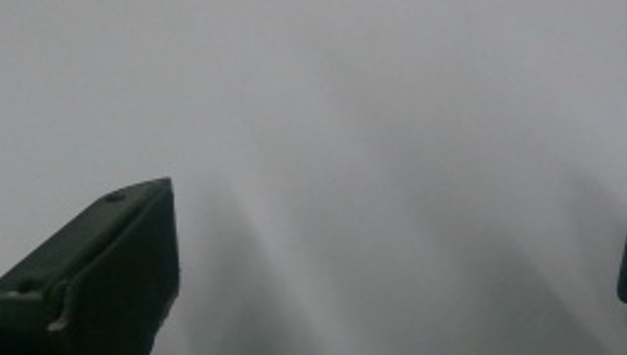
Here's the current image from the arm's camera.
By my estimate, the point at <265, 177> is 13 centimeters from the camera.
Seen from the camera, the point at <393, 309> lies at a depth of 11 centimeters.
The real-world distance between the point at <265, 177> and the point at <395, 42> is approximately 5 centimeters.
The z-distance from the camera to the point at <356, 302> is 12 centimeters.
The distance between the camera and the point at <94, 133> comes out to 14 centimeters.
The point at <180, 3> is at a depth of 16 centimeters.
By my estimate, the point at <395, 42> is 15 centimeters from the camera.
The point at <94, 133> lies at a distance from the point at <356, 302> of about 8 centimeters.
